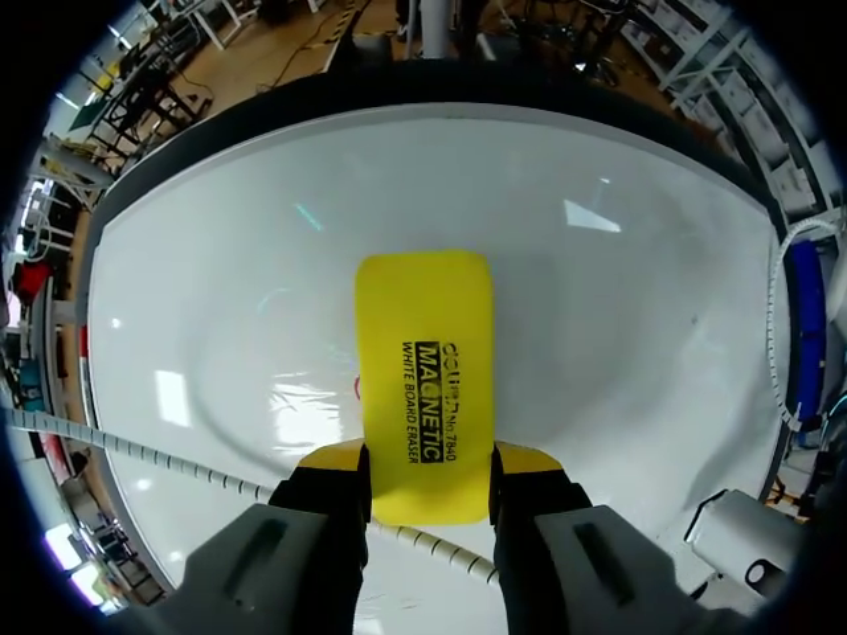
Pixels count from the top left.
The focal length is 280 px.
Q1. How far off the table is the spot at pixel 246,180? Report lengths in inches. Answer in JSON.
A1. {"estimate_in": 0.0}

